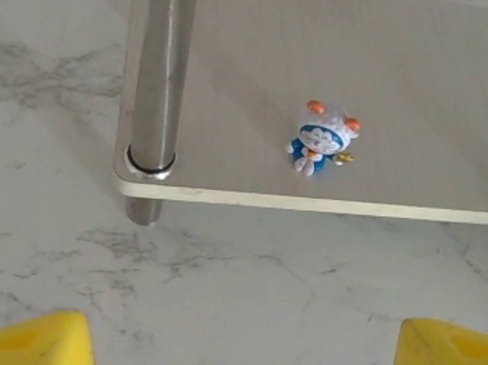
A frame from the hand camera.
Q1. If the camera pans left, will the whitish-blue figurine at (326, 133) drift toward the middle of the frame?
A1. No.

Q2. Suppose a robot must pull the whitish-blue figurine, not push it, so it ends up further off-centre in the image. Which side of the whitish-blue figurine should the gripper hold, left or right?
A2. Right.

